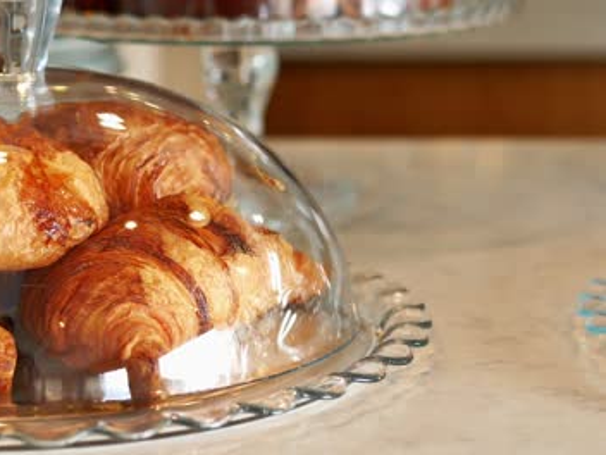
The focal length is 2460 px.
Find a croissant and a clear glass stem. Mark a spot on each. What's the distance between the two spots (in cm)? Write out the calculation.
Croissant: at (162, 285), depth ≈ 100.3 cm
Clear glass stem: at (241, 81), depth ≈ 163.2 cm
Difference in the image plane ≈ 12.7 cm
Depth difference = 163.2 − 100.3 = 62.9 cm
Distance = √(difference in the image plane² + depth difference²) = √(12.7² + 62.9²) = 64.2 cm
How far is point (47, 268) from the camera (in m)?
1.003
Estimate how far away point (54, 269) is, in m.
1.003
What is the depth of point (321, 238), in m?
1.130
